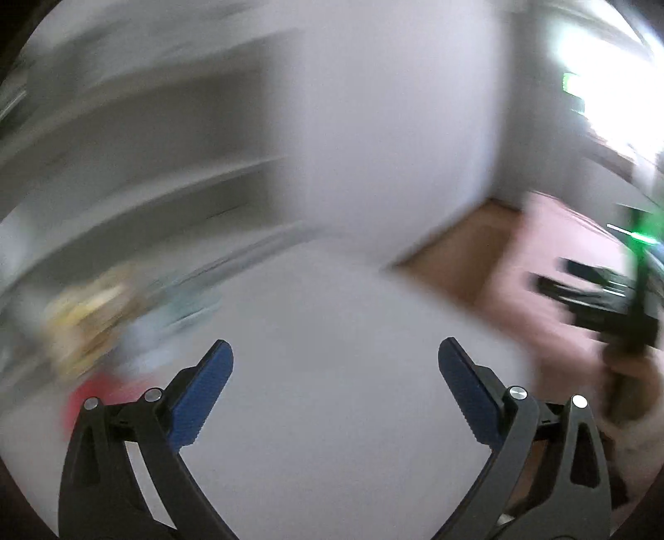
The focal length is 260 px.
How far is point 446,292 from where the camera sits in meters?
1.305

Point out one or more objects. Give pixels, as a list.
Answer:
- white tabletop [332, 332]
- bright window [602, 62]

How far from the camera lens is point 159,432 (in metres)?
0.049

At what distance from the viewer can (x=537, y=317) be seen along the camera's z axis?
1.851ft
